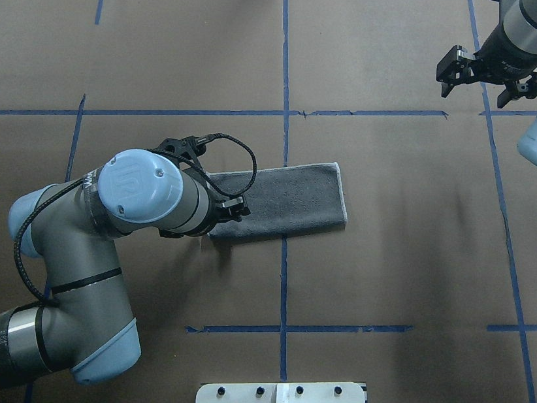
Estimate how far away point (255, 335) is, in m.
0.755
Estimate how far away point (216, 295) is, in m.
0.774
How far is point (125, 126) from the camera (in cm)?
88.7
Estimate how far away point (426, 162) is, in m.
0.863
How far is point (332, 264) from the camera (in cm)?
79.2
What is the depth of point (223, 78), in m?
0.928
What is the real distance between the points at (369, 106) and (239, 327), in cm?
47.5
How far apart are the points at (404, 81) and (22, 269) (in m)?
0.787
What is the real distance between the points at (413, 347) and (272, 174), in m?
0.380
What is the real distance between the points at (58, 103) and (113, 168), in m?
0.518
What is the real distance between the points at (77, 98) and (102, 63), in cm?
9.1
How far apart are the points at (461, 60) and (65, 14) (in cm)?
81.7
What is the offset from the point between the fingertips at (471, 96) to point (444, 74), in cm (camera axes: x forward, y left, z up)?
-6.5, 6.5, 2.3
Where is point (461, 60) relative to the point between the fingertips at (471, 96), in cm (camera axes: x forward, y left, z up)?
-9.6, 5.2, 3.6
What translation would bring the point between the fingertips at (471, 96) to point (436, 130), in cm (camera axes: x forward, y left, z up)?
15.3, 1.1, -4.2
